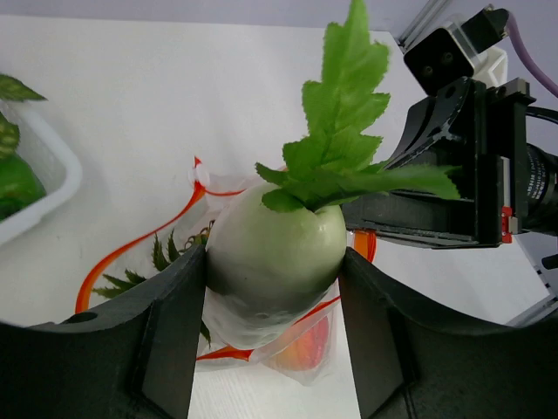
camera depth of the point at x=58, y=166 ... 341 mm
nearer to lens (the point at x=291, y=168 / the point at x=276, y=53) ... the point at x=291, y=168
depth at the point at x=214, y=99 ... 567 mm
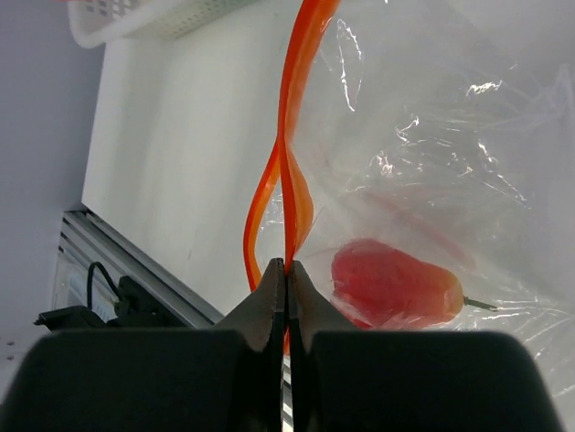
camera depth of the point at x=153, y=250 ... 513 mm
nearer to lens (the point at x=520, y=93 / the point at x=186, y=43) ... the point at x=520, y=93
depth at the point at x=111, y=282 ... 569 mm
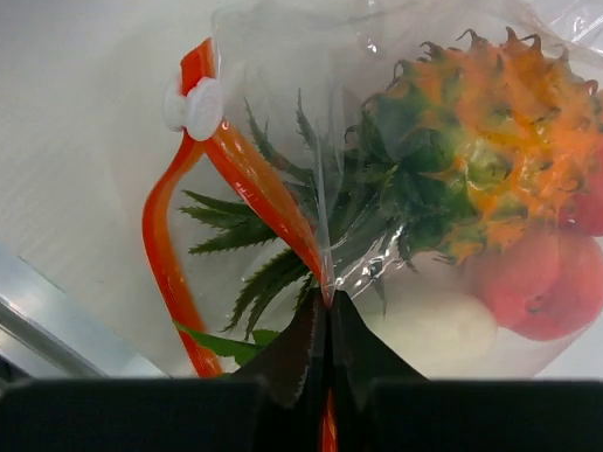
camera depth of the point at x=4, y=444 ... 32 mm
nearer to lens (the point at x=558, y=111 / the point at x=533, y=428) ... the point at x=533, y=428
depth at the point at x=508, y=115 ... 182 mm
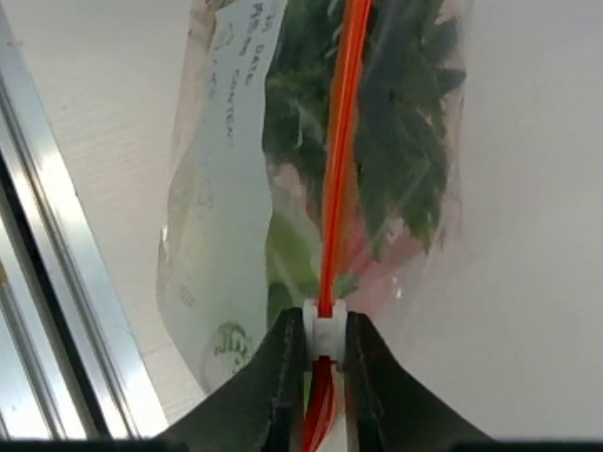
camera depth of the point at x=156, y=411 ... 392 mm
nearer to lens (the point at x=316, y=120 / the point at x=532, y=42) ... the point at x=316, y=120
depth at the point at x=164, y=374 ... 396 mm
